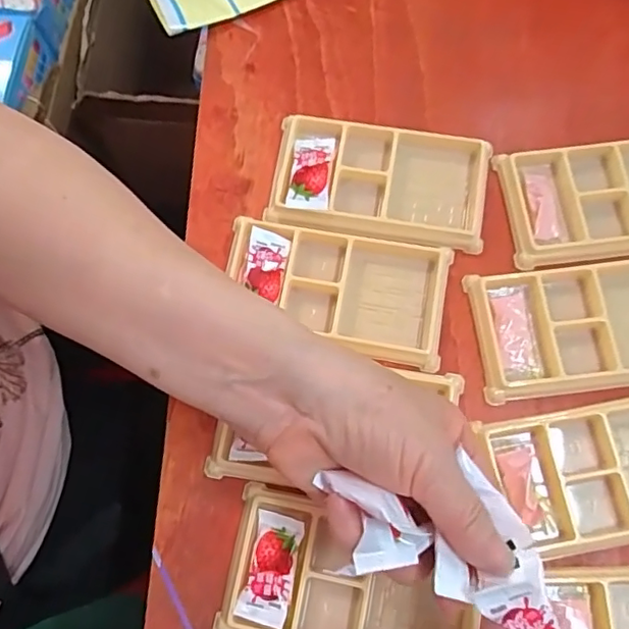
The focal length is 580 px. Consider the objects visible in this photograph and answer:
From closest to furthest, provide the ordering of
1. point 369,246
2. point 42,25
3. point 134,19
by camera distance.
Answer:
1. point 369,246
2. point 42,25
3. point 134,19

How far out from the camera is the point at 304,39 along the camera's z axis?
1.425 ft

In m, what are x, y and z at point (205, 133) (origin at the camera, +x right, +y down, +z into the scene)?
(-0.075, -0.123, 0.406)

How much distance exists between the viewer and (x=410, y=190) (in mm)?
395

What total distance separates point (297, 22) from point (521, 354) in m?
0.28

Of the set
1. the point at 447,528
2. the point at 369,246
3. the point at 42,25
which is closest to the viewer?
the point at 447,528

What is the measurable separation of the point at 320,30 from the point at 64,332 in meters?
0.29

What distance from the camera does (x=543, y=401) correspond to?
341 mm

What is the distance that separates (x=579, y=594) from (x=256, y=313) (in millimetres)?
230

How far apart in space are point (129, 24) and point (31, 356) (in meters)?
0.69

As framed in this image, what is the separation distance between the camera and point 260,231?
0.37 metres

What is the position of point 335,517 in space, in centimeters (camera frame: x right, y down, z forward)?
(0.9, 8.9, 24.9)

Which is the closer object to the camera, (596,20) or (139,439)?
(596,20)

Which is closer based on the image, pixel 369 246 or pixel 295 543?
pixel 295 543

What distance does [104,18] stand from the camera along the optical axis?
2.928 feet

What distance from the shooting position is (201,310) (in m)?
0.25

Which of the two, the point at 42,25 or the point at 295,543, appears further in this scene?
the point at 42,25

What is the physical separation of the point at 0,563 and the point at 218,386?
0.22m

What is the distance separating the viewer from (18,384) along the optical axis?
0.37 metres

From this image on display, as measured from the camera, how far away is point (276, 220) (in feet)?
1.22

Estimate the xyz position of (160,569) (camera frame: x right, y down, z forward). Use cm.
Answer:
(-8.5, 14.2, 31.1)

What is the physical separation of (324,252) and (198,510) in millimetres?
174

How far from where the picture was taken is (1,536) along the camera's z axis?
34.9 cm
